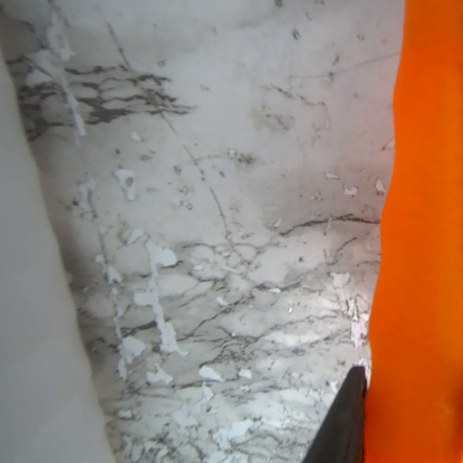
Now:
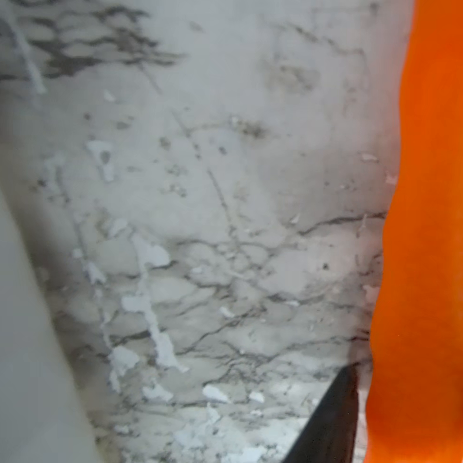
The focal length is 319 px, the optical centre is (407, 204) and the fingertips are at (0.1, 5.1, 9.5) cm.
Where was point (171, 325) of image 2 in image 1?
[175, 315]
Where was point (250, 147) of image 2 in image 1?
[243, 171]
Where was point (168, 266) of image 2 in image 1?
[174, 265]
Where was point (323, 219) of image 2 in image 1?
[298, 223]
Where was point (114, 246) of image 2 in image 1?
[131, 251]
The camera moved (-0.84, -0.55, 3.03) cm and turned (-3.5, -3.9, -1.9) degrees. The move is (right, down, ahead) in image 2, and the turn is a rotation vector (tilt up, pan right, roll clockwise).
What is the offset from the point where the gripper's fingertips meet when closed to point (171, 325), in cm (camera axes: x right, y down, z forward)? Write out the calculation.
Match in image 1: (175, 315)
Lens distortion: small
With the camera's turn undone = (175, 315) rotated by (3.5, 3.9, 1.9) degrees = (207, 282)
Parallax in y = 282 - 325 = -43 px
Pixels from centre = 282 - 204 = 78 px
Depth = (focal length × move down - pixels from centre × move ahead) / parallax = (319 × (-0.55) - 78 × 3.03) / (-43) = (-175.45 - 236.34) / (-43) = -411.79 / (-43) = 9.6 cm
Right of the camera ≈ -7.1 cm
Down from the camera ≈ 3.4 cm
From the fingertips = (right, down, depth) - fingertips = (-7.1, 3.4, 9.6) - (0.1, 5.1, 9.5) = (-7.2, -1.7, 0.1) cm
Between the fingers? no
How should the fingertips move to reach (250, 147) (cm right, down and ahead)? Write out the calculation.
Match in image 1: (243, 171)
Lens distortion: small
With the camera's turn undone = (243, 171) rotated by (3.5, 3.9, 1.9) degrees = (270, 148)
Parallax in x = 270 - 250 = 20 px
Pixels from centre = 270 - 407 = -137 px
Depth = (focal length × move right - pixels from centre × move ahead) / parallax = (319 × (-0.84) - (-137) × 3.03) / 20 = (-267.96 - (-415.11)) / 20 = 147.15 / 20 = 7.4 cm
Right of the camera = (x - centre x) × depth / focal length = (250 - 407) × 7.4 / 319 = -3.6 cm
Down from the camera = (y - centre y) × depth / focal length = (147 - 204) × 7.4 / 319 = -1.3 cm
From the fingertips = (right, down, depth) - fingertips = (-3.6, -1.3, 7.4) - (0.1, 5.1, 9.5) = (-3.7, -6.4, -2.1) cm
Between the fingers? no
